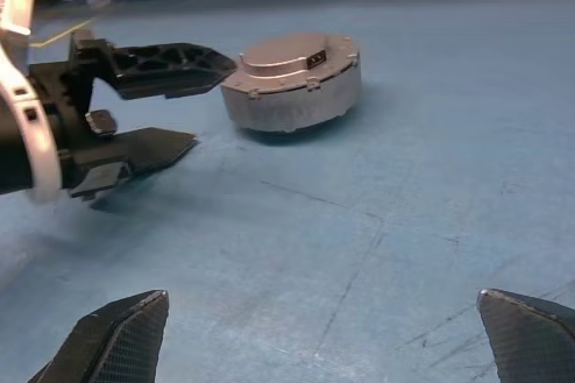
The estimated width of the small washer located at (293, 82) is 92 millimetres.
